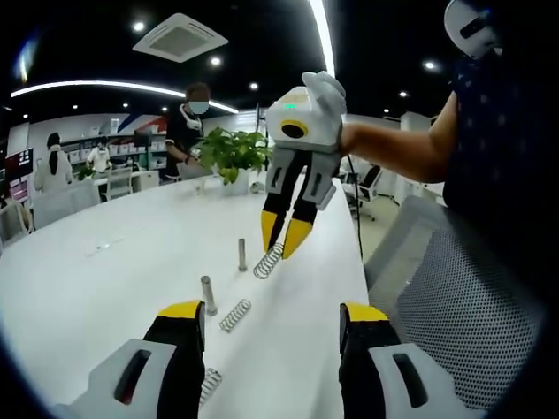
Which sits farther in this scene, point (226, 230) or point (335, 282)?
point (226, 230)

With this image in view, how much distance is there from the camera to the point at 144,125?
3.645 metres

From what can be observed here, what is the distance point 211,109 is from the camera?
194.02 inches

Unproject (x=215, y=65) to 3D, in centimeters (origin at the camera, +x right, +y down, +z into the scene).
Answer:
(-122.9, -282.8, 270.2)

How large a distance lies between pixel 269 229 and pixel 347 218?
47.4cm

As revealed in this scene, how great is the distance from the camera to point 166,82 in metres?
2.831

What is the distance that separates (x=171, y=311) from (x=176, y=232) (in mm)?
420

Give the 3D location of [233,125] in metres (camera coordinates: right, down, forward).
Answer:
(-1.367, -2.571, 5.161)

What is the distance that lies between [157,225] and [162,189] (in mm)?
680

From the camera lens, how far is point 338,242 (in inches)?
17.13

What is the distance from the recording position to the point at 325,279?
29.5 cm

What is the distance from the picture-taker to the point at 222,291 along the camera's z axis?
25.2 centimetres

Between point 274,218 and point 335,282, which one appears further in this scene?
point 335,282

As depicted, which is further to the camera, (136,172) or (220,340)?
(136,172)

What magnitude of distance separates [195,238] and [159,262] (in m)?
0.125

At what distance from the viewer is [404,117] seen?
3.854 meters

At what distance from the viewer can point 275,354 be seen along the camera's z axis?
157 mm
